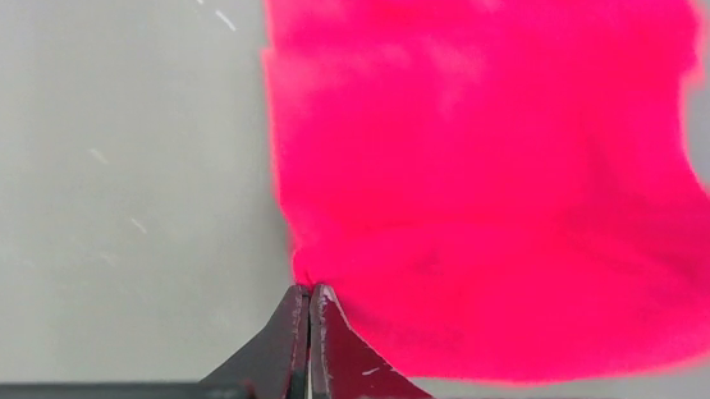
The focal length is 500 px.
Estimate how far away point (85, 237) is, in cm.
25.0
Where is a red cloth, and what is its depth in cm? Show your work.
Position in the image: (495, 198)
Endpoints: (274, 154), (685, 154)
Apparent span = 685 - 274 = 411 px
True span ≈ 20.3 cm
Depth = focal length × true span / apparent span = 500 × 20.3 / 411 = 24.7 cm
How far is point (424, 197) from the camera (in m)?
0.245
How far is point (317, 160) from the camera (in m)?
0.245
